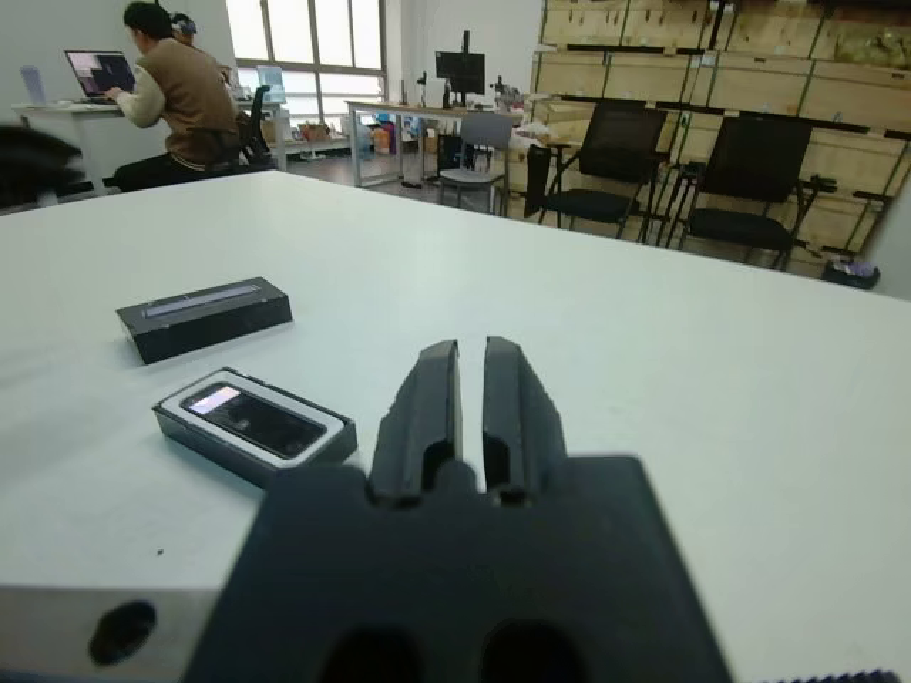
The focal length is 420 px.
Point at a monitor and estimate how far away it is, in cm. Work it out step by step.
Location: (100, 71)
Edge pixels: (100, 51), (100, 94)
Span in pixels = 94 - 51 = 43 px
Real span ≈ 22.5 cm
Depth = focal length × real span / span in pixels = 420 × 22.5 / 43 = 219.8 cm
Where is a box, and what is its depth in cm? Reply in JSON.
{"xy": [181, 323], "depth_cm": 31.7}
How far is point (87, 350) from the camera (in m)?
0.32
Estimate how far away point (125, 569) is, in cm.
17.6
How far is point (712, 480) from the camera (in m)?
0.25
